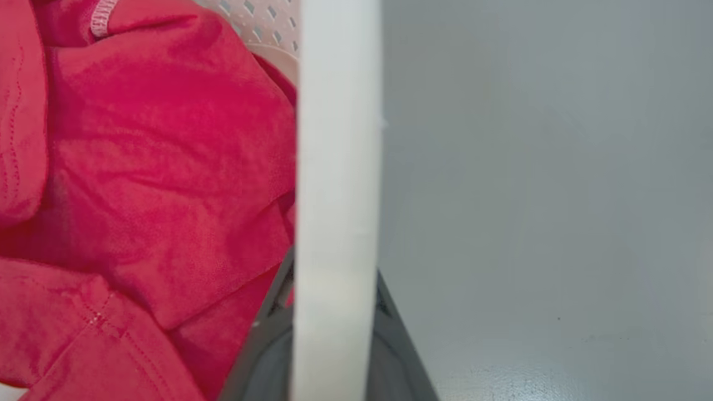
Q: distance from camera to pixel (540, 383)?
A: 8.4 inches
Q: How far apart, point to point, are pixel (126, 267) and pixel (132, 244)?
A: 0.4 inches
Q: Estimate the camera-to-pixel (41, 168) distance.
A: 5.4 inches
